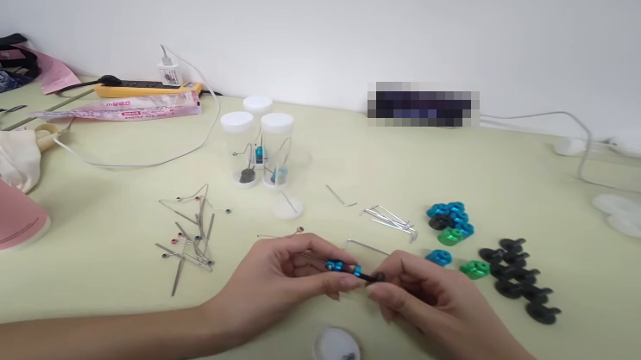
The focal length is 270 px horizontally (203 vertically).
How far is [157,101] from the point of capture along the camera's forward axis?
432 mm

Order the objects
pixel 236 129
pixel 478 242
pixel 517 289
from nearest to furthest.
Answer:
pixel 236 129, pixel 517 289, pixel 478 242

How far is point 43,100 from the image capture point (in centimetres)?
43.7

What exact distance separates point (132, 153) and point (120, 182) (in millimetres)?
73

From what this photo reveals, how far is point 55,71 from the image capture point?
1.634ft

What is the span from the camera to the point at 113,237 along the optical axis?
27.2 centimetres

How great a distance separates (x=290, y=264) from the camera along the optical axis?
0.258 meters

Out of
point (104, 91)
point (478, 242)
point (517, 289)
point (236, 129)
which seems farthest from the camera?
point (104, 91)

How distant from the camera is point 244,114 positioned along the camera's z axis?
0.260 meters

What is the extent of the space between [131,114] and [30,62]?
0.435m

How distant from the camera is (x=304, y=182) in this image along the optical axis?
373 mm

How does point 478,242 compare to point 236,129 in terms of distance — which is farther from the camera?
point 478,242

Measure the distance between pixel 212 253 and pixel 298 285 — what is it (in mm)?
115

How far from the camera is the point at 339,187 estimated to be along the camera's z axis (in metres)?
0.377

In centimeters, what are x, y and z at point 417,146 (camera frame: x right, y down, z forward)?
(15.3, -7.4, 47.0)

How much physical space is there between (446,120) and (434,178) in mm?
236

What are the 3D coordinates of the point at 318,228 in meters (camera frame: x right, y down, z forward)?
(-0.005, 0.071, 0.325)

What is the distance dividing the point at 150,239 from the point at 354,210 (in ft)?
0.773

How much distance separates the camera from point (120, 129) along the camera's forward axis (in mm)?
410

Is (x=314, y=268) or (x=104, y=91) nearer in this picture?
(x=314, y=268)

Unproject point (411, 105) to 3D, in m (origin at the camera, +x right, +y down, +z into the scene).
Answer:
(0.175, -0.199, 0.556)

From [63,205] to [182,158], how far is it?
160 millimetres
